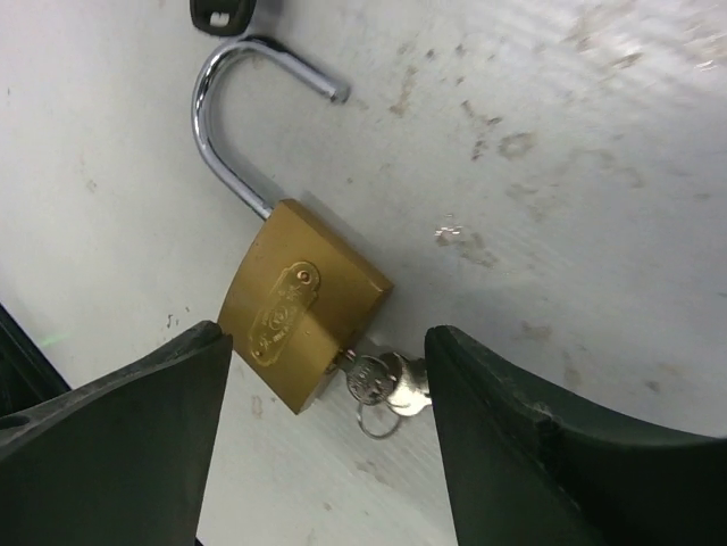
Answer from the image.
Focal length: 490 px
range to the spot at pixel [127, 279] (centimeters): 25
the spot at pixel [190, 347] z distance from camera (centimeters): 12
nearest pick (the spot at pixel [291, 205], the spot at pixel [690, 192]): spot at pixel [690, 192]
the spot at pixel [316, 255] distance from viewpoint (centimeters): 17
